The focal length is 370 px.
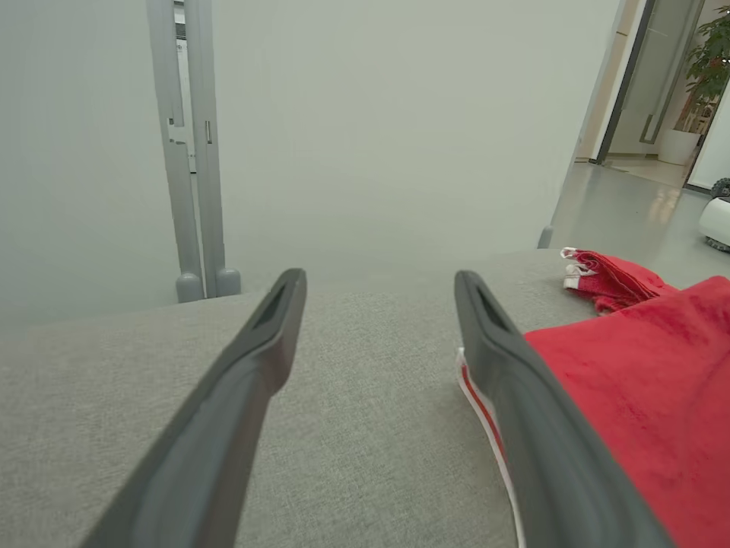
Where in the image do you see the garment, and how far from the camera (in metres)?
(657, 427), 0.229 metres

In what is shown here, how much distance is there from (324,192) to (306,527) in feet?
2.002

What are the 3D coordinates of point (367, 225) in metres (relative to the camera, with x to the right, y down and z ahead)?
(0.006, -0.108, 0.811)

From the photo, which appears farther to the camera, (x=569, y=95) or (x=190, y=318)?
(x=569, y=95)

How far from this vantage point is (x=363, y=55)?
2.111 ft

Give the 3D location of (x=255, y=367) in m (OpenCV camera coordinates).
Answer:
(-0.022, 0.019, 0.075)

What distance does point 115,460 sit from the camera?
216 mm

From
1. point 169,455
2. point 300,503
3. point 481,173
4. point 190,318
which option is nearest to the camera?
point 169,455

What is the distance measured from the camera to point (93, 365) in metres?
0.283

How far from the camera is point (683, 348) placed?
261 mm

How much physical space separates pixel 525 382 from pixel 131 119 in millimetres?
647

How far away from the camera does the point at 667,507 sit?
0.198m

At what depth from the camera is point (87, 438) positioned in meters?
0.227

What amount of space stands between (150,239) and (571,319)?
642 mm

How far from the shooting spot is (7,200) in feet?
1.663

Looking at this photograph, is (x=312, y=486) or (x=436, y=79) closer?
(x=312, y=486)

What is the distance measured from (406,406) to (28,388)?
0.270m

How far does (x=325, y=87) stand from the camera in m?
0.639
